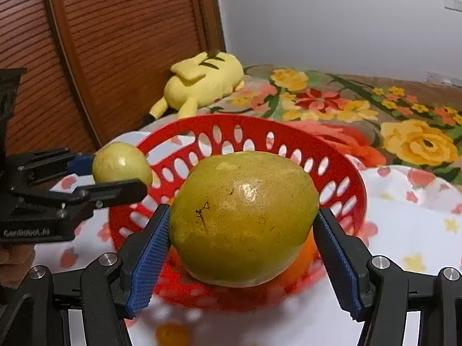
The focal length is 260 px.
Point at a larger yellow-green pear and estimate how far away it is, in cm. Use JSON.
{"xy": [247, 220], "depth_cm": 8.9}
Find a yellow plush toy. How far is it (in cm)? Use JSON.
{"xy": [204, 81], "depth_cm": 105.4}
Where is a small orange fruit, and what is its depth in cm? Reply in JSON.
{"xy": [173, 338], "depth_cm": 16.9}
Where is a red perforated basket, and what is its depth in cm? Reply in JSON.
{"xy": [339, 169], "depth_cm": 24.7}
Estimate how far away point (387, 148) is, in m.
0.791
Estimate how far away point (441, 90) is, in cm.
101.6
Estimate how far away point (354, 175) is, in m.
0.218
